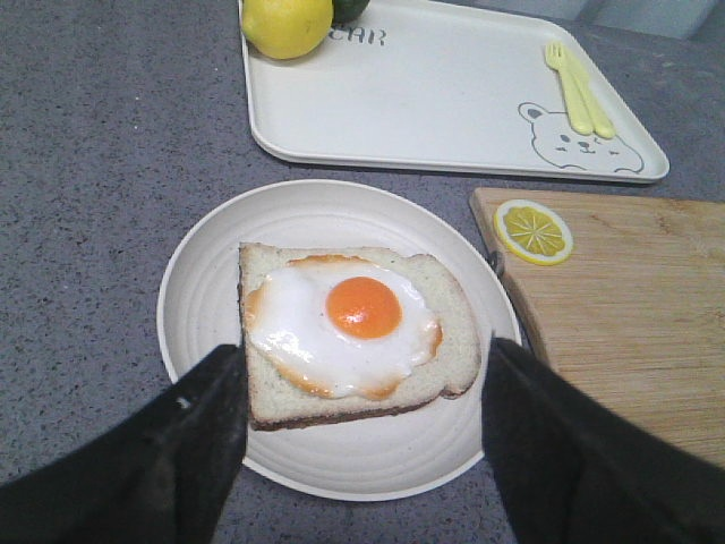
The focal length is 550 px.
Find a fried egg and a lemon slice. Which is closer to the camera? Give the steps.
Fried egg: at (343, 325), depth ≈ 29.4 cm
Lemon slice: at (529, 229), depth ≈ 39.3 cm
Compare the depths: 29.4 < 39.3
Answer: fried egg
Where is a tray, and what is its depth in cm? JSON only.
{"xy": [432, 85], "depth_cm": 52.0}
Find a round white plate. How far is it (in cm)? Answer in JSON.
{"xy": [401, 456], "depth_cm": 27.8}
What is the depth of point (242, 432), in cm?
10.5
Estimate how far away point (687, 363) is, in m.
0.35
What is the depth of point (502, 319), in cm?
33.1
